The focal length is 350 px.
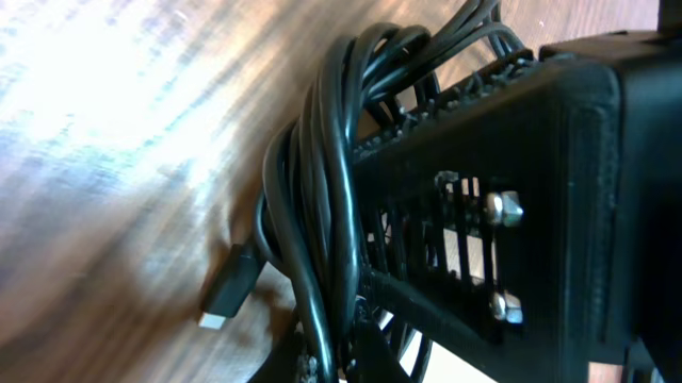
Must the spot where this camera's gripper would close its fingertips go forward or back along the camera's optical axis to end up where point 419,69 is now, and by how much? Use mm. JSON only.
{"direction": "forward", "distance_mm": 23}

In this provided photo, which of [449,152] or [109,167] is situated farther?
[109,167]

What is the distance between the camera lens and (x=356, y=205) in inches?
3.29

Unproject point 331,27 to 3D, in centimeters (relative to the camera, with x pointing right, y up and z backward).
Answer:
(-0.4, 6.9, -14.3)

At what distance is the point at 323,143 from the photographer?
0.086 m

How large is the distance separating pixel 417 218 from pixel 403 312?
25 mm

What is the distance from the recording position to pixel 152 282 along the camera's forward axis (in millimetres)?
103

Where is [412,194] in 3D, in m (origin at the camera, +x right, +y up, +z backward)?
(0.016, 0.000, -0.078)

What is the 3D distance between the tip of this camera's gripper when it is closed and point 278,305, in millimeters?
37

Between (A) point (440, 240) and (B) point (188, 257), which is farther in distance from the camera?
(B) point (188, 257)

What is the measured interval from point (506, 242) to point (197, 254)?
0.090m

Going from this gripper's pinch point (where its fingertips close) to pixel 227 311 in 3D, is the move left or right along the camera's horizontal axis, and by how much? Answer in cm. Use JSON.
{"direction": "left", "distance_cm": 3.6}

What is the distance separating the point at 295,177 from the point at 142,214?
0.048 meters

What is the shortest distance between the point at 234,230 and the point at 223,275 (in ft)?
0.050

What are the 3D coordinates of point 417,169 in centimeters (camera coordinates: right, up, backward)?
(1.6, 0.5, -7.4)

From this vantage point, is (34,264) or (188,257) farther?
(188,257)

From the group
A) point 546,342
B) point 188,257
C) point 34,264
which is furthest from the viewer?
point 188,257

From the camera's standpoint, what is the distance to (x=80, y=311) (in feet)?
0.305

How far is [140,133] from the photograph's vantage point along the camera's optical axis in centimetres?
10.3

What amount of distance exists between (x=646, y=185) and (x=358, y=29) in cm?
13.0

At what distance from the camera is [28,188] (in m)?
0.088

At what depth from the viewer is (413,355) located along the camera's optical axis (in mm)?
157

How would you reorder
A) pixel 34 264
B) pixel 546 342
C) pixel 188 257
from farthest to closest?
1. pixel 188 257
2. pixel 34 264
3. pixel 546 342

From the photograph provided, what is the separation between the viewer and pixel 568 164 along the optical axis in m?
0.050

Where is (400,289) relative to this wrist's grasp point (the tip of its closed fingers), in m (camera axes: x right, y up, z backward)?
(0.015, 0.010, 0.010)

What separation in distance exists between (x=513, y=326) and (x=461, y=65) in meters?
0.158

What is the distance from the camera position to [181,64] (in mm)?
110
